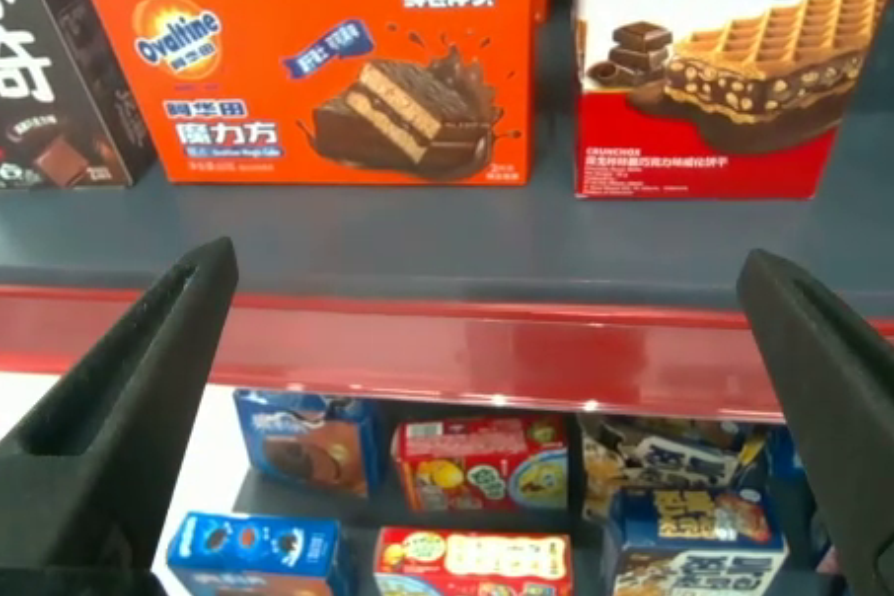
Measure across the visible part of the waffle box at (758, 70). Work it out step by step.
Physical size ~ 9.7 cm
Edge pixels: (579, 70), (861, 70)
Size in the image = 861 - 579 = 282 px
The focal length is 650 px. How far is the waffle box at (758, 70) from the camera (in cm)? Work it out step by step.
Distance = focal length * physical size / size in the image = 650 * 9.7 / 282 = 22.4 cm
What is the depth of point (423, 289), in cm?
25.1
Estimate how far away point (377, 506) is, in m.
0.62
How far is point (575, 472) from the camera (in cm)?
59.2
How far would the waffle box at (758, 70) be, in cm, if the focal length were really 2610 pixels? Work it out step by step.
Distance = focal length * physical size / size in the image = 2610 * 9.7 / 282 = 89.8 cm
